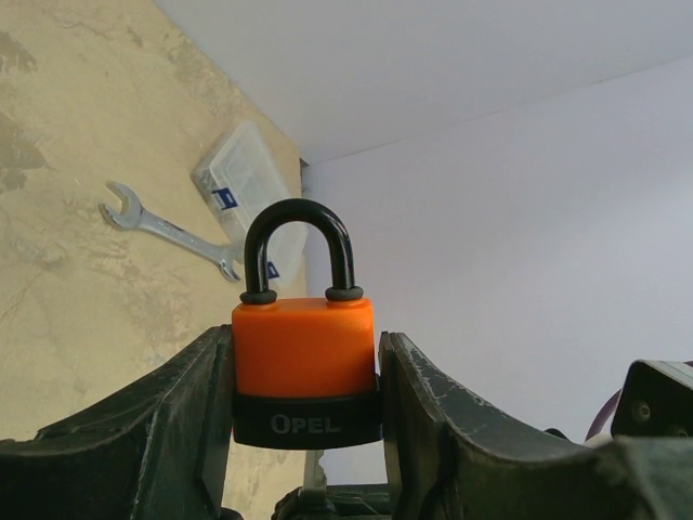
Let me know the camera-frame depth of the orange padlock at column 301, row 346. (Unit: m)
roughly 0.126 m
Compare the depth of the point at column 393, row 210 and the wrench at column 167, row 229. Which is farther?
the point at column 393, row 210
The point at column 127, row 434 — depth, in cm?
roughly 6.6 cm
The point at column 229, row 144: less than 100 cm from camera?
yep
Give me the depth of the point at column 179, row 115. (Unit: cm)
roughly 55.4 cm
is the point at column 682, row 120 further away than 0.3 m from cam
yep
